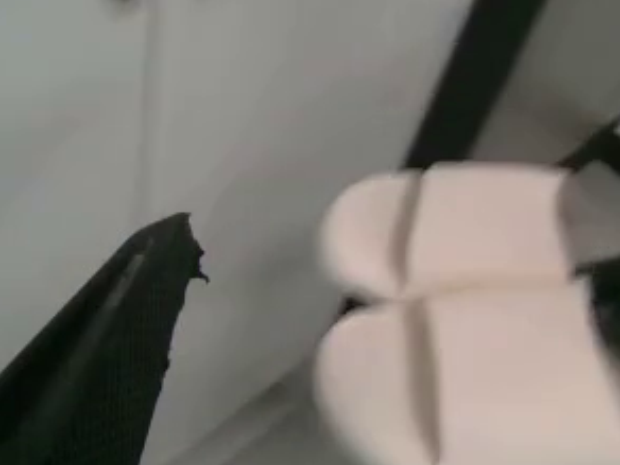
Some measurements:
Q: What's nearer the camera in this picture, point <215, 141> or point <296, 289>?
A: Point <215, 141>.
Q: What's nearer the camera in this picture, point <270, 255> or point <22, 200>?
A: Point <22, 200>.
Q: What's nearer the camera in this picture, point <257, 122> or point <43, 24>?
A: Point <43, 24>.
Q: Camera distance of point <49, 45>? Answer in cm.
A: I'd say 18.5 centimeters.
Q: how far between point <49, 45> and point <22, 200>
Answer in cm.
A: About 4.4 centimeters apart.
